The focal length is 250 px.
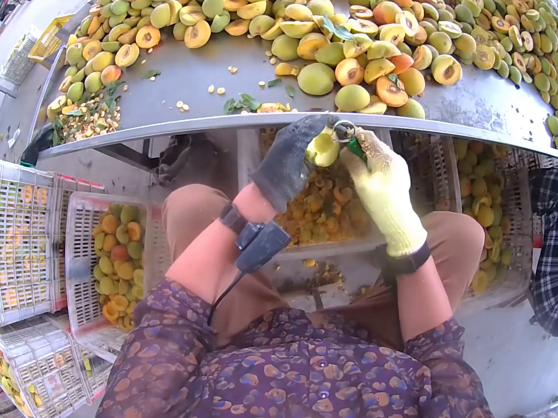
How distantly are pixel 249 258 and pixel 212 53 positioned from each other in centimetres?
45.8

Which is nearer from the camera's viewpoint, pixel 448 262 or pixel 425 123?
pixel 448 262

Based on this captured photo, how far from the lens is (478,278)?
1.880ft

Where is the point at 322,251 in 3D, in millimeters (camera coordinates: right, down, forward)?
(97, 95, 554)

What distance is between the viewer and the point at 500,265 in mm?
610

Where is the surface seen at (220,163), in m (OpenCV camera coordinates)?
(-0.192, -0.148, 0.795)

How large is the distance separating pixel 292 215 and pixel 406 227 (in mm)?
430

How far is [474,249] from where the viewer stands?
307 millimetres

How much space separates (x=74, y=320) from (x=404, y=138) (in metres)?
1.345

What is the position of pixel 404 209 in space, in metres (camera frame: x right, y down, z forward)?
(0.168, 0.001, 0.304)

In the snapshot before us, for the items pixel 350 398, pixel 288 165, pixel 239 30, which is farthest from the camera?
pixel 239 30

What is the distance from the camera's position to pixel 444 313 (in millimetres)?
294

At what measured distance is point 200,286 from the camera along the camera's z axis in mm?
307

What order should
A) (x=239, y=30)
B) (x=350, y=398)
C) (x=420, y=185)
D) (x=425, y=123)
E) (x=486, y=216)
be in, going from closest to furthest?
(x=350, y=398), (x=425, y=123), (x=239, y=30), (x=486, y=216), (x=420, y=185)

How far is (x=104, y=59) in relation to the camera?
443 mm

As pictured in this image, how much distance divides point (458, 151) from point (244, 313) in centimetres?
77.0

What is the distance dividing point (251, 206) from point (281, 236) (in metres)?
0.054

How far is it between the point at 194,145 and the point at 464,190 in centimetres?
84.7

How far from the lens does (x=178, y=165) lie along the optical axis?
713mm

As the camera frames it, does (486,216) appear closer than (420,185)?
Yes

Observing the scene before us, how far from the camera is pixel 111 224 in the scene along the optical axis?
0.703 meters

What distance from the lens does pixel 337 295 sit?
2.610 ft

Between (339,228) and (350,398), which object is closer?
(350,398)
